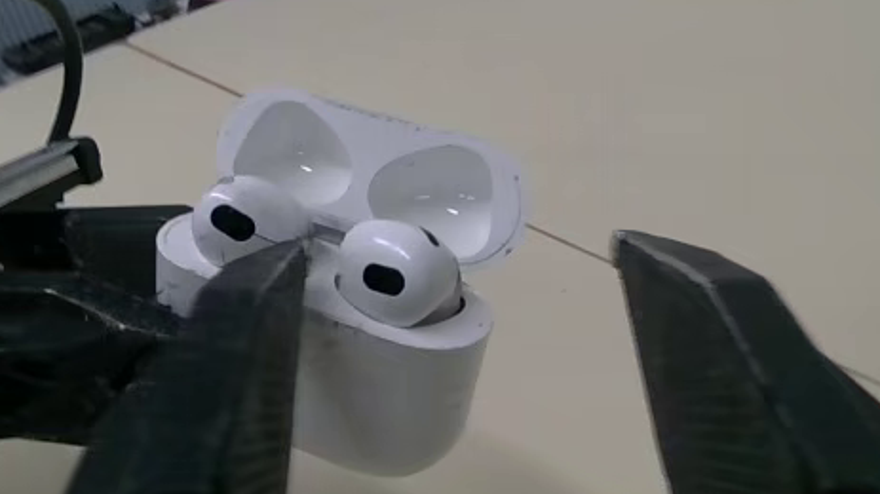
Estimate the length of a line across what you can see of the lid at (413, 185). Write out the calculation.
True span ≈ 5.1 cm
Edge pixels: (221, 127), (523, 219)
Span in the image = √((523 - 221)² + (219 - 127)²) = 316 px
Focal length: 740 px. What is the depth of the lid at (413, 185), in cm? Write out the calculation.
Distance = focal length × true span / span in the image = 740 × 5.1 / 316 = 11.9 cm
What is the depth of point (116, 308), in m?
0.106
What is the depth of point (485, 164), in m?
0.111
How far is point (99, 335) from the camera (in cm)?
10.2
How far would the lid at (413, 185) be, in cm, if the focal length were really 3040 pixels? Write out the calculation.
Distance = focal length × true span / span in the image = 3040 × 5.1 / 316 = 49.1 cm
